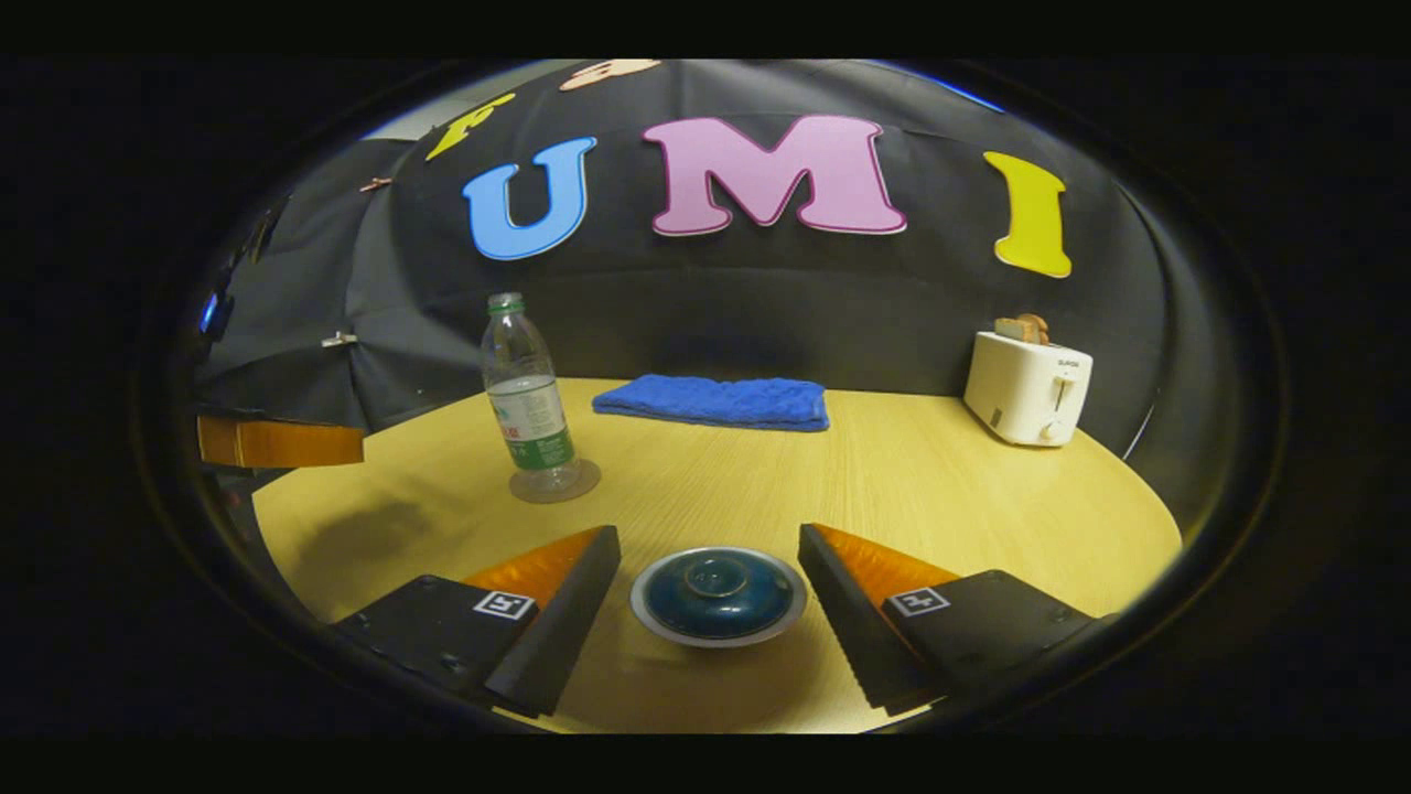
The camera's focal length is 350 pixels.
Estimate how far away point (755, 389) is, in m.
0.550
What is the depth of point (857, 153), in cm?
35.3
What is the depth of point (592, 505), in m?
0.290
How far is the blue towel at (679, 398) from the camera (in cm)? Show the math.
Actual span ≈ 33.7 cm
Edges: (599, 395), (826, 406)
Span in the image = √((826 − 599)² + (406 − 395)²) = 227 px
Distance = focal length × actual span ÷ span in the image = 350 × 33.7 ÷ 227 = 52.0 cm
